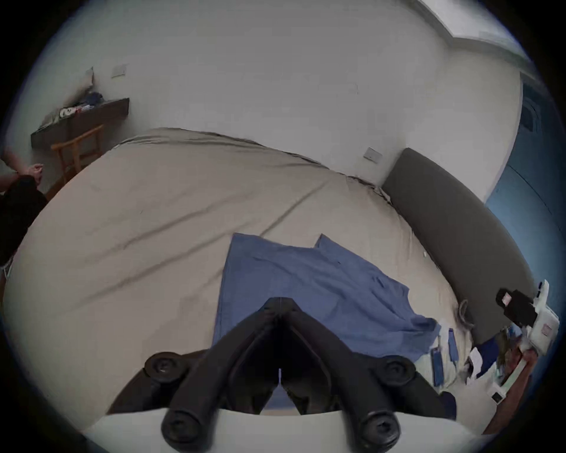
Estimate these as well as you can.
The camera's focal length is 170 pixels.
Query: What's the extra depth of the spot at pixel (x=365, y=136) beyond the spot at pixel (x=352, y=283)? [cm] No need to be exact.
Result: Roughly 64 centimetres.
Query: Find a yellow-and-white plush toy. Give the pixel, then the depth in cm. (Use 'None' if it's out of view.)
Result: None
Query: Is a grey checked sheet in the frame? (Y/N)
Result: N.
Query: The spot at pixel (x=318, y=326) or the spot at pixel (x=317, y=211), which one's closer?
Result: The spot at pixel (x=318, y=326).
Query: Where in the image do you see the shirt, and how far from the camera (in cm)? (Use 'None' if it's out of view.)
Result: (x=306, y=281), 38 centimetres
